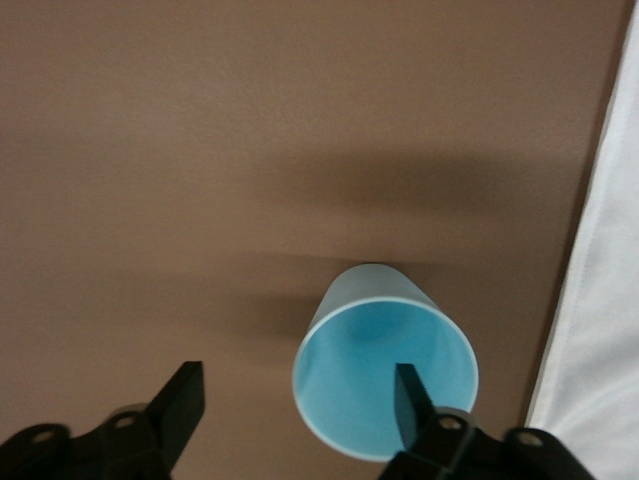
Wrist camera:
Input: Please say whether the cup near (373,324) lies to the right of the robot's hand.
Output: yes
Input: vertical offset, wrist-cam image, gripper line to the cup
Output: up 0.6 cm
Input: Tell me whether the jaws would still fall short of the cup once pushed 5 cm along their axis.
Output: yes
